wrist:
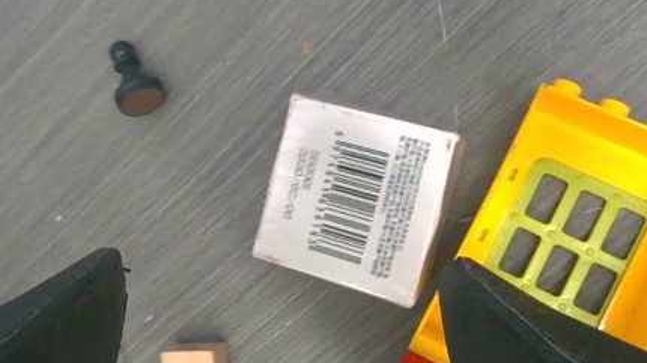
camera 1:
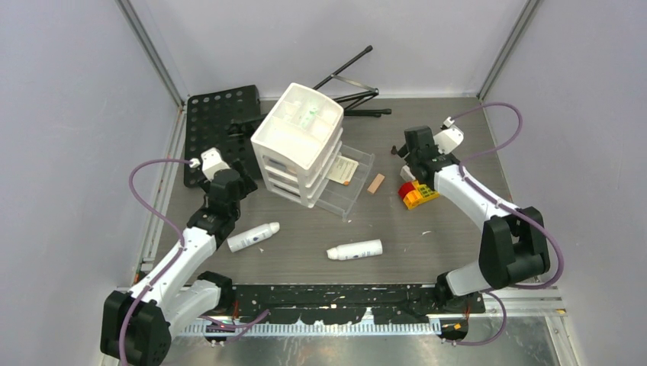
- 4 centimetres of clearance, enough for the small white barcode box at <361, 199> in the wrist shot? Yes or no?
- no
